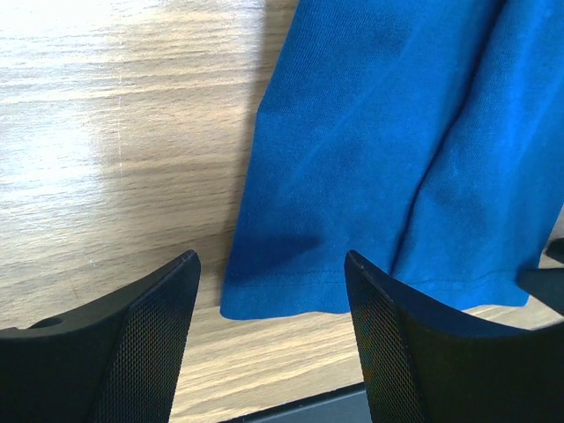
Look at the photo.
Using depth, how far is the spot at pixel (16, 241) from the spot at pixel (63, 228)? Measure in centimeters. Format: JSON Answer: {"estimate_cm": 1.7}
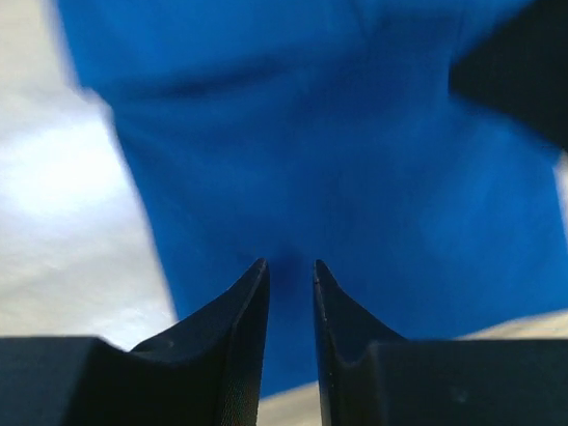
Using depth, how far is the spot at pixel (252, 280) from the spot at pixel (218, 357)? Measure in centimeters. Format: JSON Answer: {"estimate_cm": 5.3}
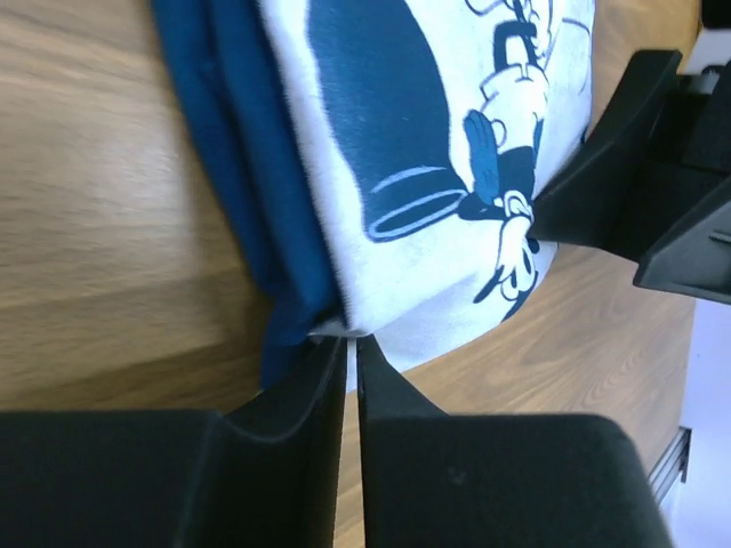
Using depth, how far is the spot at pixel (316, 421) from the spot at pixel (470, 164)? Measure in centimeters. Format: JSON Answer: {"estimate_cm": 10.4}
